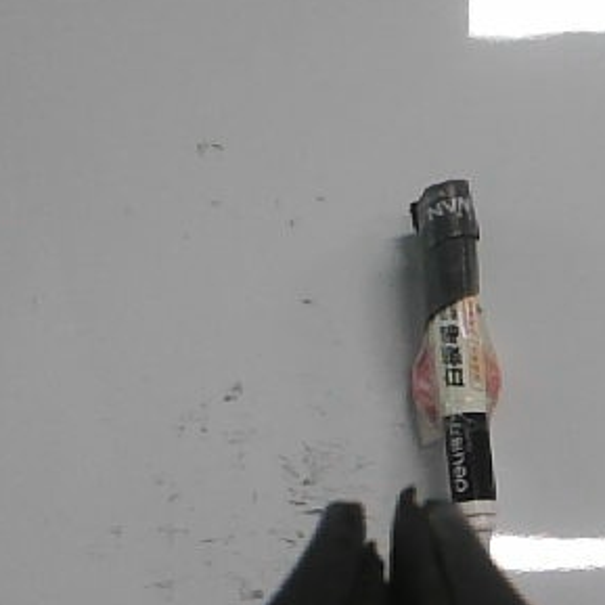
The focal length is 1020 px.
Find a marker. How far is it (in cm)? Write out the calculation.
Pixel: (459, 377)
Opposite edges: (415, 364), (496, 363)
Size in the image = sqrt((496 - 415)^2 + (364 - 363)^2) = 81 px
Real size ≈ 2.7 cm
Depth = focal length * real size / size in the image = 1020 * 2.7 / 81 = 34.0 cm
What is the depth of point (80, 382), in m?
0.351
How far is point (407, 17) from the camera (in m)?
0.389
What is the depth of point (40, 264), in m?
0.361
